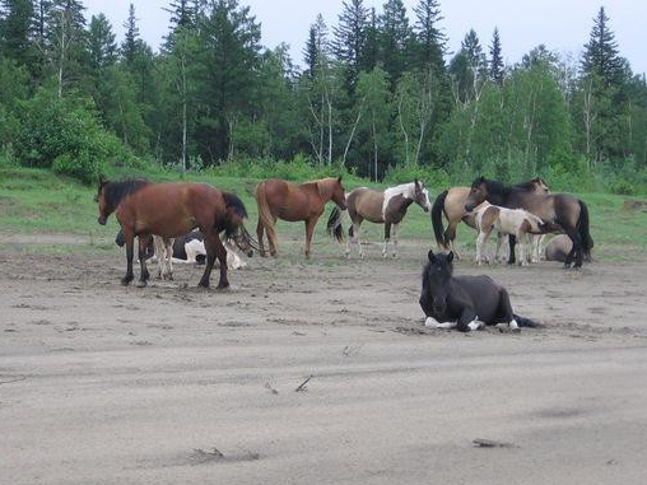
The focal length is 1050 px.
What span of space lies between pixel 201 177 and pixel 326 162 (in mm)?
40224

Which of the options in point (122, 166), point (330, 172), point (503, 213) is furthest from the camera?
point (330, 172)

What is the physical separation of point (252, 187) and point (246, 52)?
128 feet

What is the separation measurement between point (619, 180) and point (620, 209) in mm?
13494

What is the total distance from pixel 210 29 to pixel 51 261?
53299 mm

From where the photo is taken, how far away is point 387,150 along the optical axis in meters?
76.4

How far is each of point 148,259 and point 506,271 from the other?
7.06m

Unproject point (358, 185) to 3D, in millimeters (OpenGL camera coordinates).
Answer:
(1323, 2165, -39615)

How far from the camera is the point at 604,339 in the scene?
11.6 meters

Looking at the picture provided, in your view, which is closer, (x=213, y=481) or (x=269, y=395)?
(x=213, y=481)

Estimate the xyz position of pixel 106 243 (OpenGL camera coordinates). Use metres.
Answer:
(-4.75, -0.03, -22.89)

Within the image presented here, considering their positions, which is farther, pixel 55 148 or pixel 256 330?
pixel 55 148

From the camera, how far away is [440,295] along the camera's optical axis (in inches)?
465

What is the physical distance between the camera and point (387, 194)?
24815mm

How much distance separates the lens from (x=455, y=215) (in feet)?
79.7

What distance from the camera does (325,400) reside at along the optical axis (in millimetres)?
7600

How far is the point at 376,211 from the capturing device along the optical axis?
980 inches

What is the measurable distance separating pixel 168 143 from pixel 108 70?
6.61m

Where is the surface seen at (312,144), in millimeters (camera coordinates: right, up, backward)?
(-773, 6995, -74781)

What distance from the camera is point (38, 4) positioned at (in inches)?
2970

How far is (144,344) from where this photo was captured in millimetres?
9866

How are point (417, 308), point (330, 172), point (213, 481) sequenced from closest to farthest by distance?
1. point (213, 481)
2. point (417, 308)
3. point (330, 172)

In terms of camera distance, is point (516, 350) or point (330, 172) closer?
point (516, 350)
